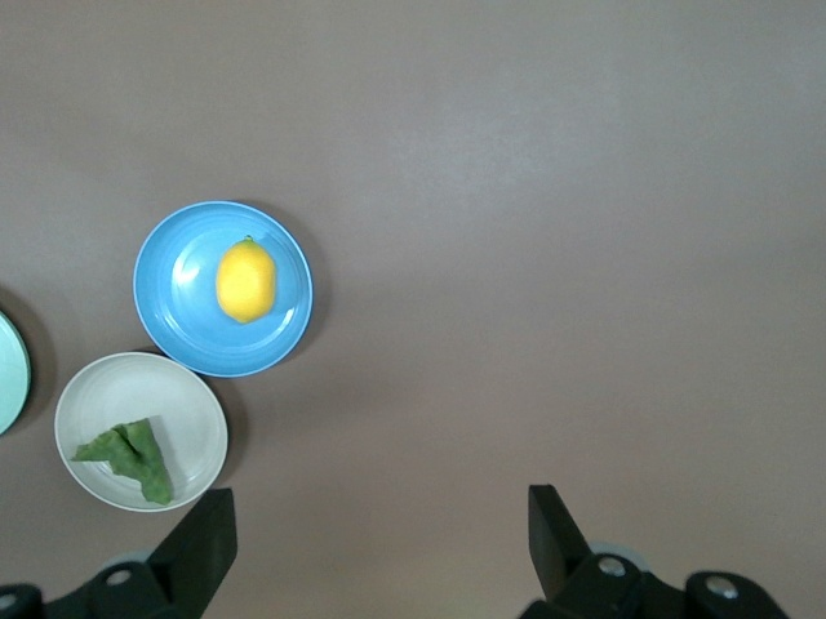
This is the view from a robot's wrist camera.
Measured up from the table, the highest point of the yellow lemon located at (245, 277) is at 63 mm.
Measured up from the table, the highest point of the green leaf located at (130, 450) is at 32 mm.
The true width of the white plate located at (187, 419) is 197 mm.
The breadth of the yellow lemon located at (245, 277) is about 60 mm.
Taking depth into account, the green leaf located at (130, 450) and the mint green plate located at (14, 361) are 164 mm apart.
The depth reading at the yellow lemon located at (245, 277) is 514 mm.
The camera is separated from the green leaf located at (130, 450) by 583 mm.
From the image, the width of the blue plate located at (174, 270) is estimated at 195 mm.
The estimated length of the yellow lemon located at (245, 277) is 91 mm.
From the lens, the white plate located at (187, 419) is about 592 mm away.
